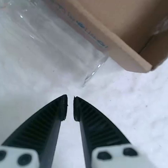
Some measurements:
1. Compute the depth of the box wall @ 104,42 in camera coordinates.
The depth is 13.4 centimetres.
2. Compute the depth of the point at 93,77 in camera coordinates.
The depth is 17.0 centimetres.
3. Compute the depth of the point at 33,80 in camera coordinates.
The depth is 16.7 centimetres.
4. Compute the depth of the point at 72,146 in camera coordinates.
The depth is 17.3 centimetres.
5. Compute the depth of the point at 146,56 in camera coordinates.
The depth is 14.5 centimetres.
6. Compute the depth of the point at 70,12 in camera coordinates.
The depth is 12.9 centimetres.
